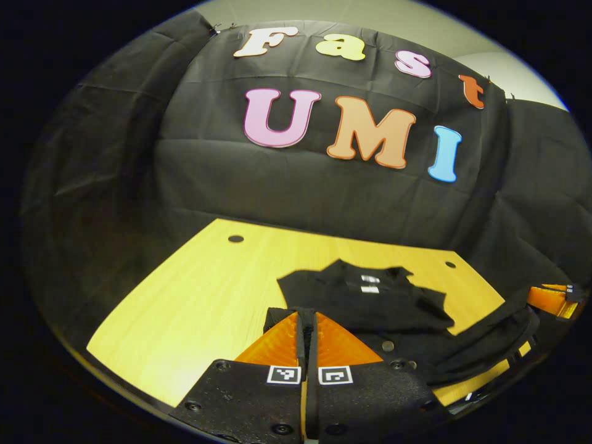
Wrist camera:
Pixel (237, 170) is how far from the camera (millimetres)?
Somewhere near 728 mm.
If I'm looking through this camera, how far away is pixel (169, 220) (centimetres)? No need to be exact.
I'd say 85 cm.
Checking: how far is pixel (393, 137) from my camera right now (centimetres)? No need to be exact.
Somewhere near 61 cm.
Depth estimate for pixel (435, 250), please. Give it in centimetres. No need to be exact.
Close to 66 cm.
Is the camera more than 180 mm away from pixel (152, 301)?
yes
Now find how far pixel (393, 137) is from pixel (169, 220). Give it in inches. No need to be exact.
I get 43 in.
